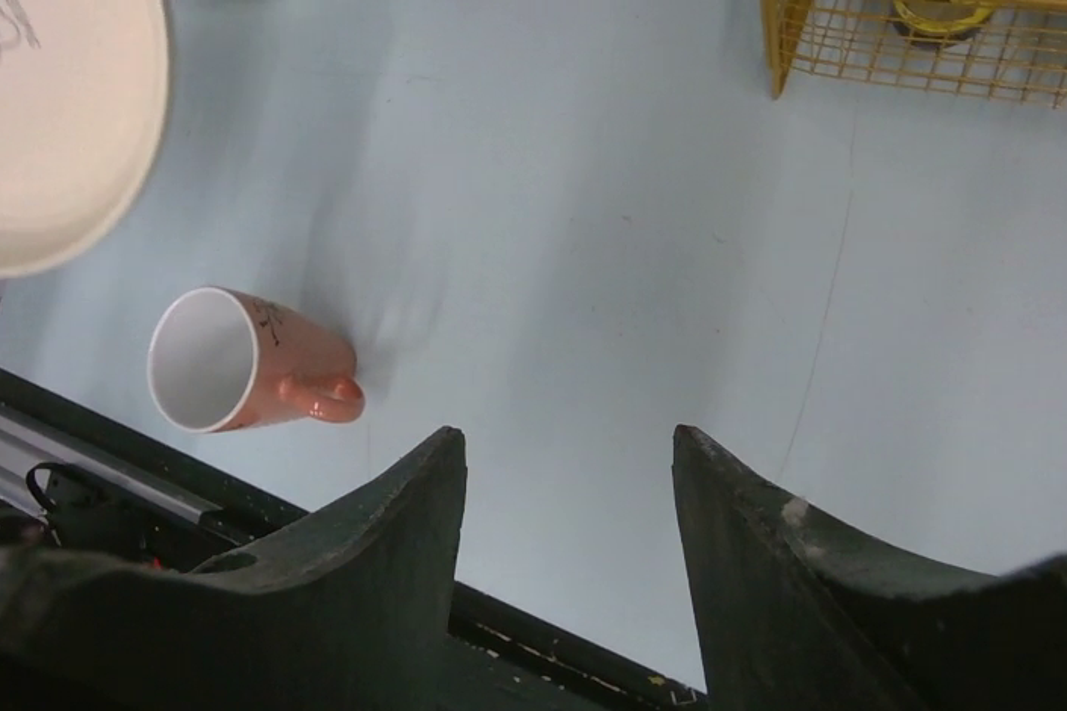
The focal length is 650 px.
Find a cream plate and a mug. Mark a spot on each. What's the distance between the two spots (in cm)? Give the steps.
Cream plate: at (46, 68), depth ≈ 25.6 cm
Mug: at (261, 356), depth ≈ 34.9 cm
Offset in the image plane ≈ 12.1 cm
Depth offset = 34.9 - 25.6 = 9.3 cm
Straight-line distance = √(offset in the image plane² + depth offset²) = √(12.1² + 9.3²) = 15.3 cm
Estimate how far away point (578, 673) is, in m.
0.38
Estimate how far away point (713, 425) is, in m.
0.36
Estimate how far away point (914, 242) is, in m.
0.34
